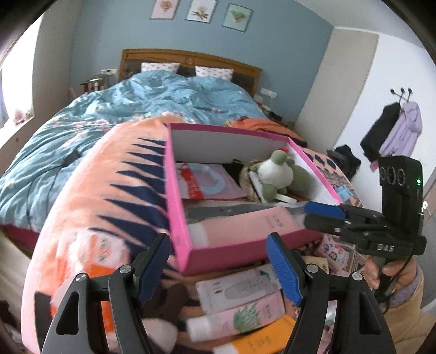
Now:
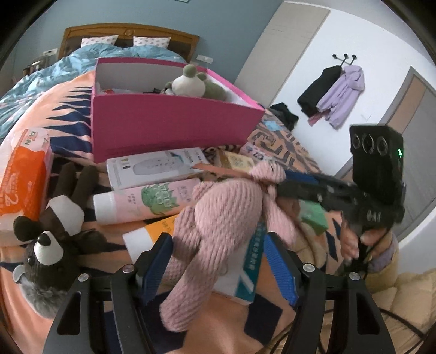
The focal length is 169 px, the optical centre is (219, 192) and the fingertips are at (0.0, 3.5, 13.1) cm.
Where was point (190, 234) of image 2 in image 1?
out of view
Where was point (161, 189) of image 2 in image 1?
[249, 313]
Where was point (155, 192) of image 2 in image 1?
[244, 317]
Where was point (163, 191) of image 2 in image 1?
[251, 315]
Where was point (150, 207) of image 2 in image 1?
[239, 330]
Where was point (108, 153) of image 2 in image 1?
[198, 272]
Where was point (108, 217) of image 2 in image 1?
[203, 338]
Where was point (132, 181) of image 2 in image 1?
[224, 305]
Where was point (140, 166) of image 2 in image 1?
[231, 290]
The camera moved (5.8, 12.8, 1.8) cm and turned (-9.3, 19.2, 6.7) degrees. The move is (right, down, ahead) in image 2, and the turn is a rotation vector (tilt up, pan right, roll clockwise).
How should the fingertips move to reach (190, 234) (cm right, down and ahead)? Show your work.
Same point in image 1: out of view, so can't triangulate
Estimated depth: about 11.7 cm
Right of the camera = (x - centre x) * depth / focal length = (190 - 219) * 11.7 / 169 = -2.0 cm
Down from the camera = (y - centre y) * depth / focal length = (234 - 192) * 11.7 / 169 = 2.9 cm
Offset = (right, down, depth) - fingertips = (-2.0, 2.9, 11.7) - (0.0, 3.5, 13.1) = (-2.0, -0.6, -1.4) cm
If I closed now, would that point be between the fingertips? maybe
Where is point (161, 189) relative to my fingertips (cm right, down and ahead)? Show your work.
Same point in image 1: (249, 313)
Lens distortion: too large to triangulate
Estimated depth: about 18.7 cm
Right of the camera: about -6.7 cm
Down from the camera: about -0.3 cm
Offset = (right, down, depth) - fingertips = (-6.7, -0.3, 18.7) - (0.0, 3.5, 13.1) = (-6.7, -3.8, 5.6) cm
If I closed now, would that point be between the fingertips? no
